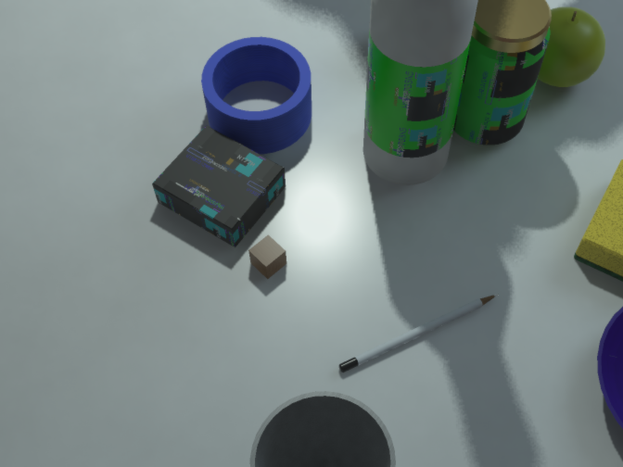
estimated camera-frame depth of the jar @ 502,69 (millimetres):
686
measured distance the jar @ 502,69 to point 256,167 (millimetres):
215
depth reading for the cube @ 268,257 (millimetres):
697
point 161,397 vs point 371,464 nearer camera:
point 371,464
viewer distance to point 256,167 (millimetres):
733
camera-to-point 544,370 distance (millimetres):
665
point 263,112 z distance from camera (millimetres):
739
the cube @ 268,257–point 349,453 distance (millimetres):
177
